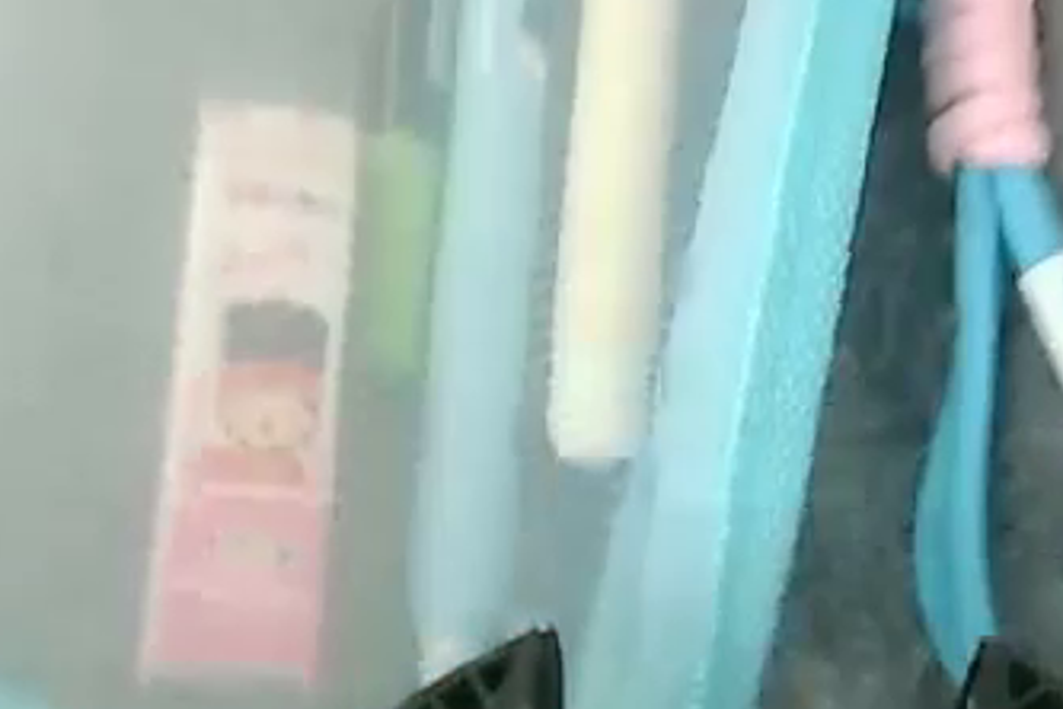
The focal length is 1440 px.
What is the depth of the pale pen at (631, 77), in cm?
18.4
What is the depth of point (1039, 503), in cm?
19.3
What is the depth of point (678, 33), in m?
0.177
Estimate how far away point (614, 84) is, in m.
0.178
